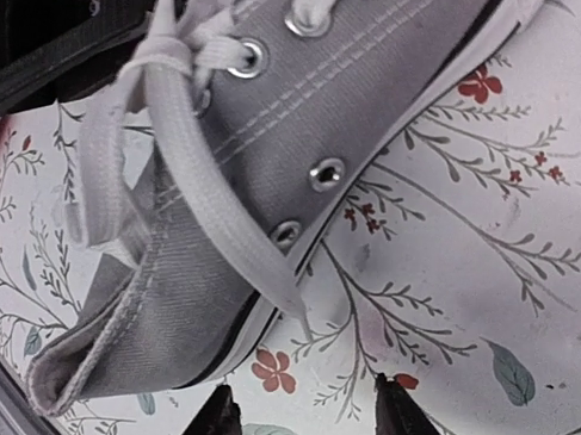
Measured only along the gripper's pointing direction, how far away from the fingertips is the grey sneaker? Looks like 2.6cm.
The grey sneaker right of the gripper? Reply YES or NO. YES
